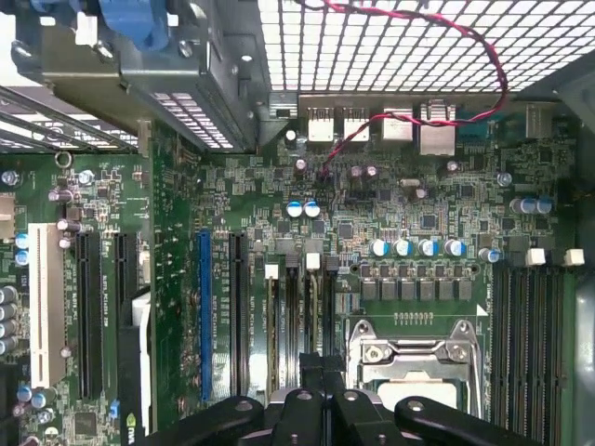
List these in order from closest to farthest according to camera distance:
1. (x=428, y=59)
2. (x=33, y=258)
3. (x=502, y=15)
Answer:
(x=502, y=15) < (x=428, y=59) < (x=33, y=258)

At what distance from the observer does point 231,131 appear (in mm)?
155

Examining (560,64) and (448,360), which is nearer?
(560,64)

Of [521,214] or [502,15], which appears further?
[521,214]

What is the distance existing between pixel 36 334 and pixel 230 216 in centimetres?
11.5

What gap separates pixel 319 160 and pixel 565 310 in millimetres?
160

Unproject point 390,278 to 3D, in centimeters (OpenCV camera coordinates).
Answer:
(5.1, 2.7, 20.1)

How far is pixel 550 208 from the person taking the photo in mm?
194

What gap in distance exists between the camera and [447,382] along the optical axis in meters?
0.199

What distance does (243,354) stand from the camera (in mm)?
200

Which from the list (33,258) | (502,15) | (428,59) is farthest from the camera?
(33,258)

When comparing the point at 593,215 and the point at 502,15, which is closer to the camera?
the point at 502,15

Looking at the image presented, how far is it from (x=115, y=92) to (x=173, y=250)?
6.7cm

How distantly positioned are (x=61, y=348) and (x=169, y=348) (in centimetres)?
9.3

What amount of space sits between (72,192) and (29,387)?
0.107 metres

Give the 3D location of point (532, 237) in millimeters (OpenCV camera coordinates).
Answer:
(129, 5, 200)

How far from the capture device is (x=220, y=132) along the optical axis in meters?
0.154

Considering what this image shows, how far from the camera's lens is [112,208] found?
7.90 inches

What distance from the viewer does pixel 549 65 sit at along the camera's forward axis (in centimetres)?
13.5

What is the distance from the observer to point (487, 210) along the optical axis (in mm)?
202

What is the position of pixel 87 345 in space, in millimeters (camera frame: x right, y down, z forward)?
(-112, 63, 196)

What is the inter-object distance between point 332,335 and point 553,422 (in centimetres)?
13.3

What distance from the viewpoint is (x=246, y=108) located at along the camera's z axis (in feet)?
0.533
